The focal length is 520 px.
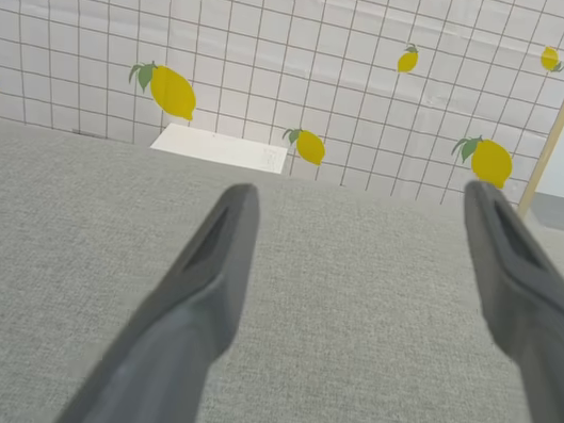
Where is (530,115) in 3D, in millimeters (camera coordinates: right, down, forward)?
(436, -169, 862)

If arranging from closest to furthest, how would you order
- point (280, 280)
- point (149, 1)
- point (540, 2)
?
point (280, 280) < point (540, 2) < point (149, 1)

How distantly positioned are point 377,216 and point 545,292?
0.334 metres

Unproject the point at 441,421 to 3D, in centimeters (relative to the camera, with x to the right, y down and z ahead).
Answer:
(7.5, 9.8, 24.6)

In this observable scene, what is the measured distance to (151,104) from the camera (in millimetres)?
942

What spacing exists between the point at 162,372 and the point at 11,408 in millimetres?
190

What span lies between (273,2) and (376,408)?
0.715 meters

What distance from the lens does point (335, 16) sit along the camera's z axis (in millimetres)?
815

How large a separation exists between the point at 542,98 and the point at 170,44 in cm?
64.4

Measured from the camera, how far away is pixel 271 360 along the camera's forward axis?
263mm

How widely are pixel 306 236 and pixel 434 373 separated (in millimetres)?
129

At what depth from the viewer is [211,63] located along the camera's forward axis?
2.901 ft

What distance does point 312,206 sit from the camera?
40.2 centimetres

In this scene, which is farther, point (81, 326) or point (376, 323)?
point (376, 323)

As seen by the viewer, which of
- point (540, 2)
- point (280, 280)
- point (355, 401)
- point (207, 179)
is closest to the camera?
point (355, 401)

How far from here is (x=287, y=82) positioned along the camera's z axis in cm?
88.6

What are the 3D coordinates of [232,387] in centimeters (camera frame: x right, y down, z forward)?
(-2.2, 7.9, 24.8)

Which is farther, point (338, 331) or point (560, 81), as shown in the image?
point (560, 81)

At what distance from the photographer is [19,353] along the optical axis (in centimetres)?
25.0

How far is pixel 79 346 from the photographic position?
0.257 metres

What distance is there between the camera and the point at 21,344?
10.01 inches

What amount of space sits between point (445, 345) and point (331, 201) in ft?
0.529
